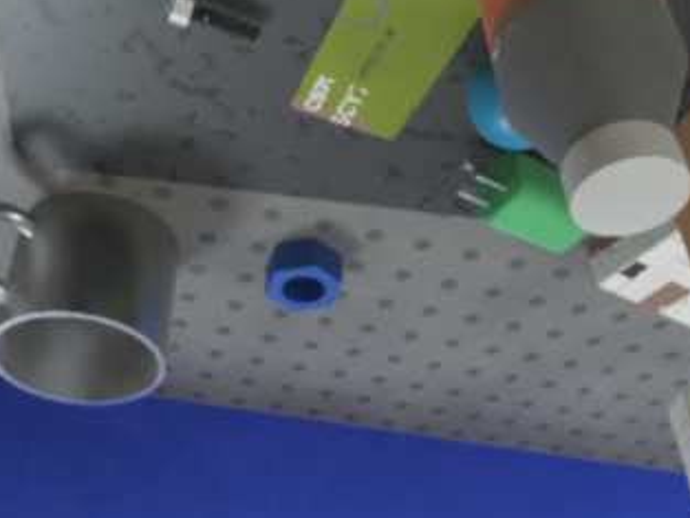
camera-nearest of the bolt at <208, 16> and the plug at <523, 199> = The bolt.
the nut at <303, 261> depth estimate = 17.2 inches.
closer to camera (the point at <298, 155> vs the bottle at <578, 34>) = The bottle at <578, 34>.
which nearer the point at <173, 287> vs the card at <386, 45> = The card at <386, 45>.
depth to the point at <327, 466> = 28.0 inches.
